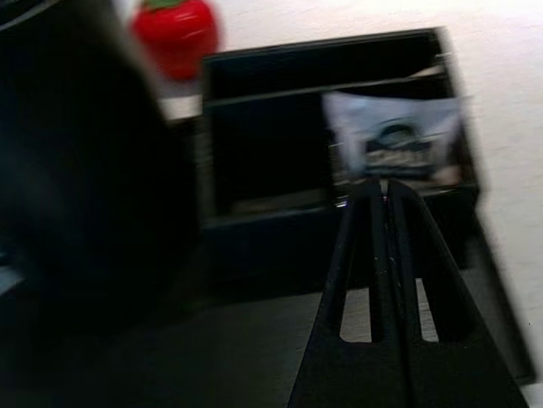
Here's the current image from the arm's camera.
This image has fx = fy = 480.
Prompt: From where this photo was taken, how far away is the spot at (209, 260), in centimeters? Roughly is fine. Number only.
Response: 34

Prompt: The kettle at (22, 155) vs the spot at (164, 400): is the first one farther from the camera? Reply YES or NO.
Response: NO.

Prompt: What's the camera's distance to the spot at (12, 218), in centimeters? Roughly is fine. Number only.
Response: 27

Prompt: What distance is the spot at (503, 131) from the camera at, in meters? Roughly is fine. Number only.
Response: 0.37

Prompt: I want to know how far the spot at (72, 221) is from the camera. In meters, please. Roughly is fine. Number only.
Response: 0.28

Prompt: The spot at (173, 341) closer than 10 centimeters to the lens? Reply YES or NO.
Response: NO.

